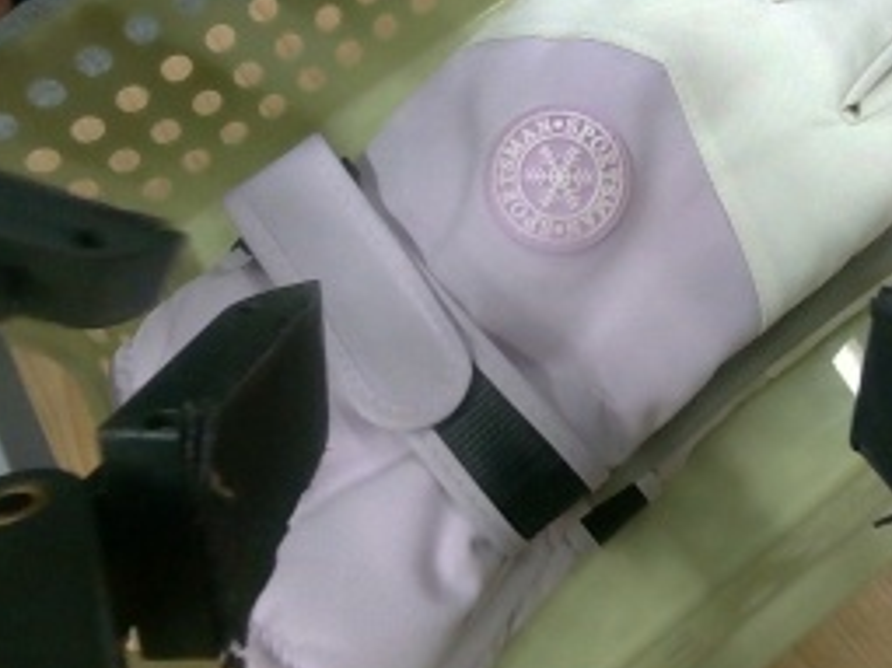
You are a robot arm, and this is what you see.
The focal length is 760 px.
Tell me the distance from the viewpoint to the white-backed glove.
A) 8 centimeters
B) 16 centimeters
B
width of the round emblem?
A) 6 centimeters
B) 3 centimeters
B
